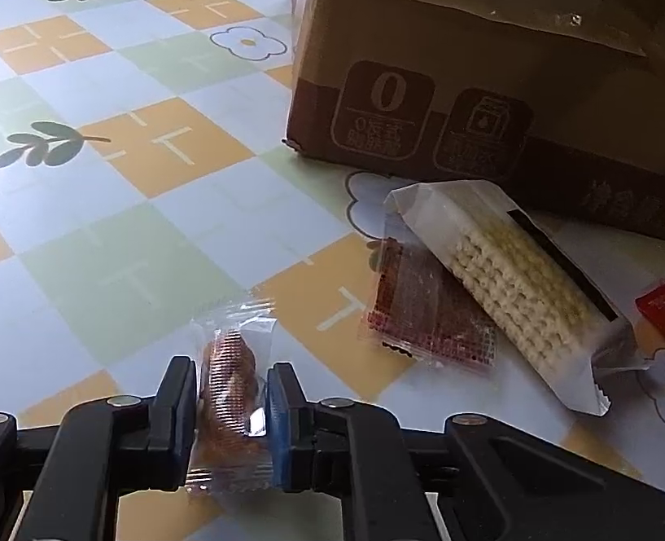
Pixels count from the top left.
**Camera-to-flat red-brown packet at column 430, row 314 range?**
Maybe 21.4 centimeters.

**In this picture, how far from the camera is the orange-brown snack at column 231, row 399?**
I'd say 14.0 centimeters.

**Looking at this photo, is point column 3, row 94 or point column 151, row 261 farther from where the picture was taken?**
Farther: point column 3, row 94

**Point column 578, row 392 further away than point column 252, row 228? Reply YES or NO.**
NO

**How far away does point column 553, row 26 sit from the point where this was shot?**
Maybe 20.7 centimeters.

